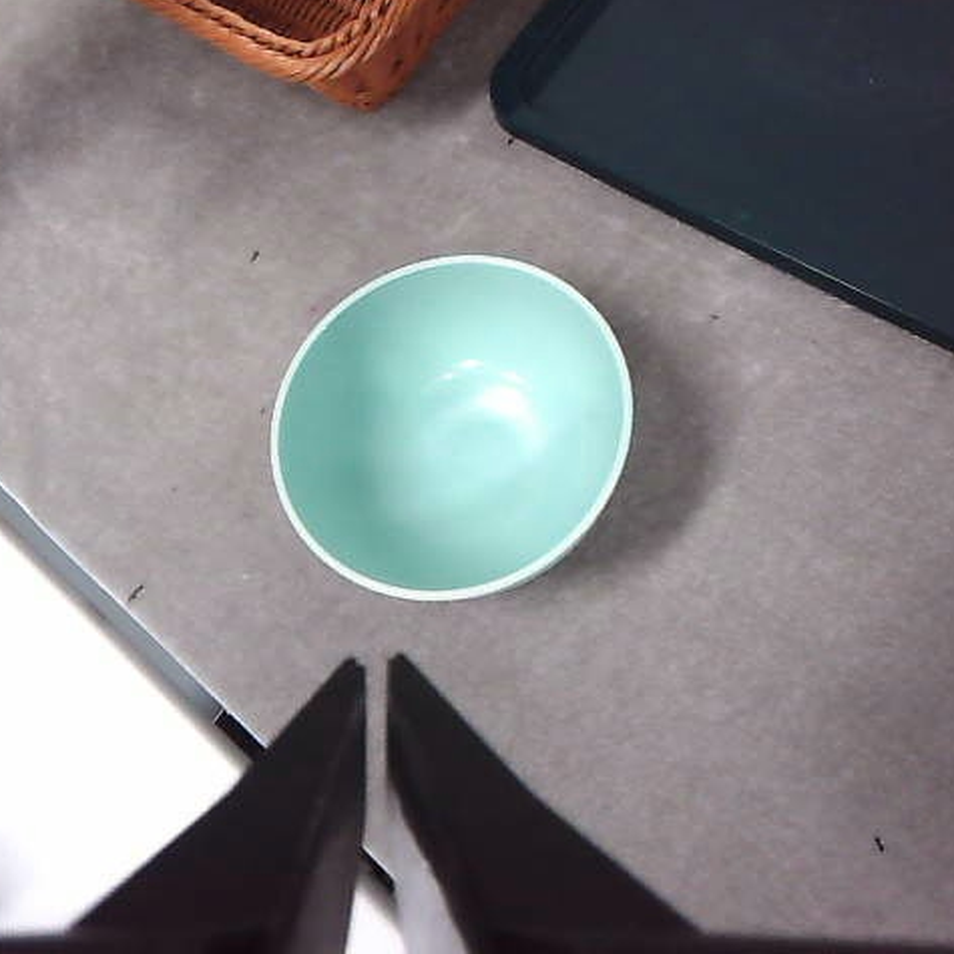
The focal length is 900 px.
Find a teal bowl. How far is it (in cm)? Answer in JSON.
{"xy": [450, 426], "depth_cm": 34.5}
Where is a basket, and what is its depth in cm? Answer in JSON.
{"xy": [352, 45], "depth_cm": 35.1}
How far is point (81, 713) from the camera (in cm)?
36.4
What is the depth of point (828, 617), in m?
0.291
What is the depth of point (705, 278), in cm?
34.1
